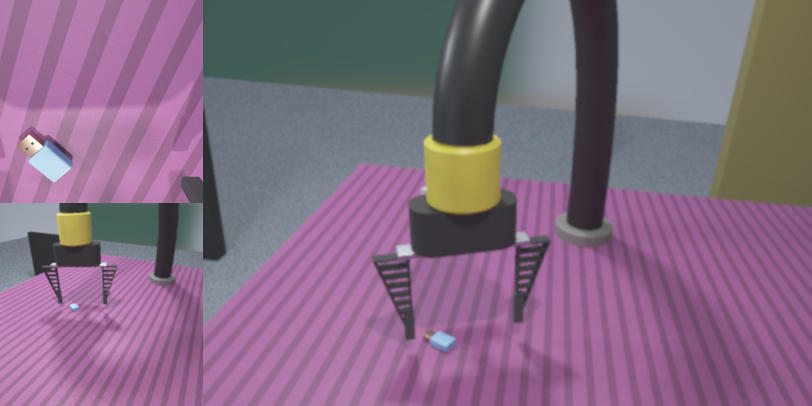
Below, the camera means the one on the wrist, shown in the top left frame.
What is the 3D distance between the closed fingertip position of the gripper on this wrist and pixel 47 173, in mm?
29

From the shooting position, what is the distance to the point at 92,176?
0.494ft

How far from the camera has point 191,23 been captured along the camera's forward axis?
123mm

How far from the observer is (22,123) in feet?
0.44

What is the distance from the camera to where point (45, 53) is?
0.12 metres

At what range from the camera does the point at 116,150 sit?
0.14m

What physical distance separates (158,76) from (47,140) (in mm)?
81

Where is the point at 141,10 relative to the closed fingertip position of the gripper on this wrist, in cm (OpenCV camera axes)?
(3.0, -9.6, -0.9)

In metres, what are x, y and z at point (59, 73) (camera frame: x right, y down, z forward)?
(-0.025, -0.017, 0.125)

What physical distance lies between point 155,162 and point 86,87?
7.2 cm

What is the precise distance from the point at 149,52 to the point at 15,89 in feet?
0.27

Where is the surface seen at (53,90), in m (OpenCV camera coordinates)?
(-0.029, -0.007, 0.128)

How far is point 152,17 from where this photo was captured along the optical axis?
12.0cm

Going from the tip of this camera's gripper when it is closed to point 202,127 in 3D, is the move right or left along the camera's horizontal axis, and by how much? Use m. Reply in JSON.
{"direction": "right", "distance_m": 0.074}

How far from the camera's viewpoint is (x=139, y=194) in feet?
0.52

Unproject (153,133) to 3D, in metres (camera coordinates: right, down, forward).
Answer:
(0.034, 0.021, 0.143)

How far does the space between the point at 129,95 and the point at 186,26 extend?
0.163 feet

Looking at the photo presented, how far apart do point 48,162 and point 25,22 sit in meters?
0.08

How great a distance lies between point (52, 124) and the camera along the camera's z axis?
13.6 cm

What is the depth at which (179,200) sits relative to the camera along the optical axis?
0.534ft

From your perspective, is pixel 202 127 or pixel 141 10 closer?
pixel 141 10

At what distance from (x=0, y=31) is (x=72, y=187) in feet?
0.37
